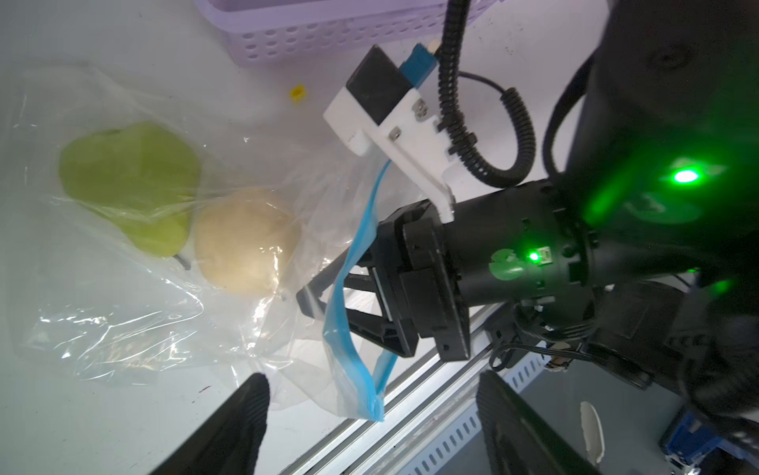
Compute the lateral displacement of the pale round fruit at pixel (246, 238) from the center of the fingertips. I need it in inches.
3.8 in to the left
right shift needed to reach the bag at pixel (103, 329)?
Nope
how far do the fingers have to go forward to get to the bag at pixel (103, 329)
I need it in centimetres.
About 9.6 cm
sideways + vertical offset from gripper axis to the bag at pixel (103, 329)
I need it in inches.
8.6 in to the left, 2.8 in down
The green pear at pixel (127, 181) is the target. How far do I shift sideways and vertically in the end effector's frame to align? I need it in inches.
6.0 in to the left, 1.6 in up
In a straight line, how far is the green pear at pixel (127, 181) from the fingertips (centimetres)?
About 18.6 cm
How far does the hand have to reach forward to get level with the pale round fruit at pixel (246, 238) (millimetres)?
About 112 mm
